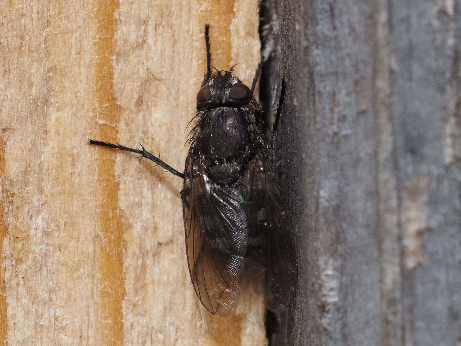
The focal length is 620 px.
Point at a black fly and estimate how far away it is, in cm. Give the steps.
Location: (233, 198)
Edge pixels: (208, 27), (268, 308)
Size in the image = √((268 - 208)² + (308 - 27)²) = 287 px
Real size ≈ 1.1 cm
Distance = focal length · real size / size in the image = 620 · 1.1 / 287 = 2.4 cm
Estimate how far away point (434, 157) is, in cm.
1.6
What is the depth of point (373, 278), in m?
0.017
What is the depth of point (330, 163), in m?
0.018
